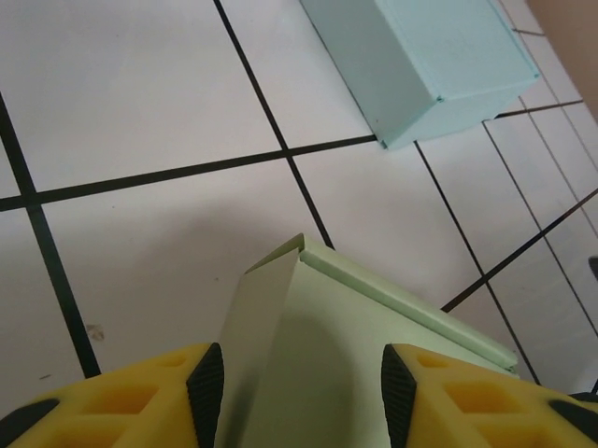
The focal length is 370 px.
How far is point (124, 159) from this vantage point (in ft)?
0.423

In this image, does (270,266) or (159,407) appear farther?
(270,266)

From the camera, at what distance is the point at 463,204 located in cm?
23.4

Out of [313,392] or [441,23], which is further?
[441,23]

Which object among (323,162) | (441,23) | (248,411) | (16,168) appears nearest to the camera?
(248,411)

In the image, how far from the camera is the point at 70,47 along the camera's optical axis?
0.435 feet

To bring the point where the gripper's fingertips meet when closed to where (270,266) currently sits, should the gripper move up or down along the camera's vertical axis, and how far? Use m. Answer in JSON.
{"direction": "up", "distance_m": 0.021}

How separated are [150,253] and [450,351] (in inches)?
4.17

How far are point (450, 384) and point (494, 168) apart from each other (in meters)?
0.247

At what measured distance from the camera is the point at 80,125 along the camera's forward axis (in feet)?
0.410

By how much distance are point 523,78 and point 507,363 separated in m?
0.205

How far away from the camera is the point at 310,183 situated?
0.562ft

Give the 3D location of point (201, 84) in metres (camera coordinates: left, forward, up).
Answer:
(0.041, 0.158, 0.061)

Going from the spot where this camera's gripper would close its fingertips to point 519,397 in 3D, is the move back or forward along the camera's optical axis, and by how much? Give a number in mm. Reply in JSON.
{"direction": "back", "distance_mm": 29}

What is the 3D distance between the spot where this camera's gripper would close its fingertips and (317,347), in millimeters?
5

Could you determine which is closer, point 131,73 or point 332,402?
point 332,402

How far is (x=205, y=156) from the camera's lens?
0.481 ft

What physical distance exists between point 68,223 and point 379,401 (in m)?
0.106

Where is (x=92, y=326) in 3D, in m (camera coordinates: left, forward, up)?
(0.060, 0.107, -0.029)

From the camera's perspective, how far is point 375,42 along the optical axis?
0.620 ft

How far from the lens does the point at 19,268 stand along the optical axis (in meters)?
0.102

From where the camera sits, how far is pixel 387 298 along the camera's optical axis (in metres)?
0.114

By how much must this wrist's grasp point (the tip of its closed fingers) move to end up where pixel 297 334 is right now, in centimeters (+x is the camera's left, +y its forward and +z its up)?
(0.1, 0.1, 0.6)

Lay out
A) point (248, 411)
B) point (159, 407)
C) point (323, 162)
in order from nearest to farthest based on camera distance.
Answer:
1. point (159, 407)
2. point (248, 411)
3. point (323, 162)

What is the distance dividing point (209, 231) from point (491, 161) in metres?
0.231

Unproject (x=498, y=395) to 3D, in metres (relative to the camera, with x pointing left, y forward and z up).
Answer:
(-0.037, 0.068, -0.031)

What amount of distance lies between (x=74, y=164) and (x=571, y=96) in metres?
0.538
